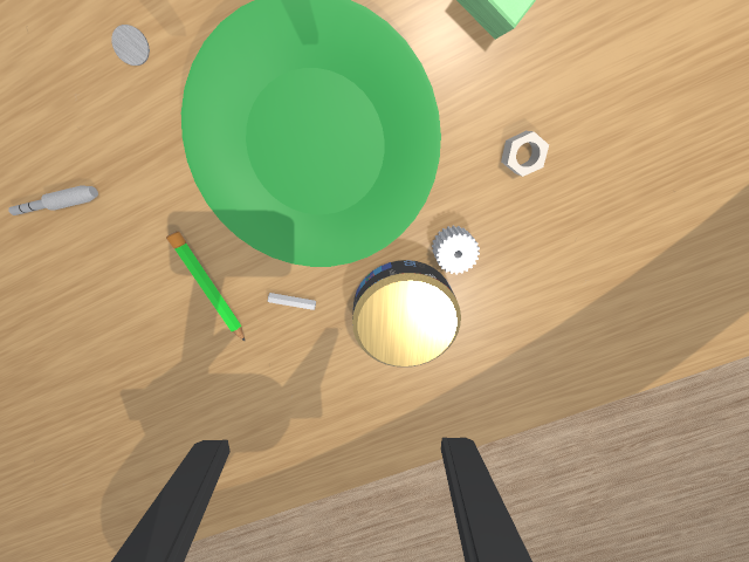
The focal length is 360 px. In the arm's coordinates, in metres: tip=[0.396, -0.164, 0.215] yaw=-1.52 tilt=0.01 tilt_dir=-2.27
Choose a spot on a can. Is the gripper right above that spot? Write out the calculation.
Can: pixel (405, 314)
Going straight down, the gripper lands at: (354, 237)
Error right in the image: about 0.038 m
Error up in the image: about -0.053 m
Image right, in the arm's axes = (cos(yaw), sin(yaw)) = (cos(-1.52), sin(-1.52)) = (0.051, -0.999)
Image up, in the arm's axes = (-sin(yaw), cos(yaw)) = (0.999, 0.051)
Move = error right * image right + error up * image up = 0.038 * (0.051, -0.999) + (-0.053) * (0.999, 0.051) = (-0.051, -0.041) m
Goal = tip + move = (0.396, -0.164) + (-0.051, -0.041) = (0.345, -0.205) m
Distance to move = sqrt((-0.051)^2 + (-0.041)^2) = 0.065 m
Lined up (within 0.02 m)? 0.065 >= 0.02, so no
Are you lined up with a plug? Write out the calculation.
Plug: pixel (57, 200)
Going straight down, the gripper lands at: (354, 237)
Error right in the image: about -0.210 m
Error up in the image: about 0.028 m
Image right, in the arm's axes = (cos(yaw), sin(yaw)) = (cos(-1.52), sin(-1.52)) = (0.051, -0.999)
Image up, in the arm's axes = (-sin(yaw), cos(yaw)) = (0.999, 0.051)
Move = error right * image right + error up * image up = -0.210 * (0.051, -0.999) + 0.028 * (0.999, 0.051) = (0.017, 0.211) m
Goal = tip + move = (0.396, -0.164) + (0.017, 0.211) = (0.413, 0.047) m
Distance to move = sqrt(0.017^2 + 0.211^2) = 0.212 m
Lined up (within 0.02 m)? 0.212 >= 0.02, so no
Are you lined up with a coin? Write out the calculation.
Coin: pixel (130, 45)
Going straight down, the gripper lands at: (354, 237)
Error right in the image: about -0.139 m
Error up in the image: about 0.124 m
Image right, in the arm's axes = (cos(yaw), sin(yaw)) = (cos(-1.52), sin(-1.52)) = (0.051, -0.999)
Image up, in the arm's axes = (-sin(yaw), cos(yaw)) = (0.999, 0.051)
Move = error right * image right + error up * image up = -0.139 * (0.051, -0.999) + 0.124 * (0.999, 0.051) = (0.117, 0.145) m
Goal = tip + move = (0.396, -0.164) + (0.117, 0.145) = (0.513, -0.019) m
Distance to move = sqrt(0.117^2 + 0.145^2) = 0.186 m
Lined up (within 0.02 m)? 0.186 >= 0.02, so no
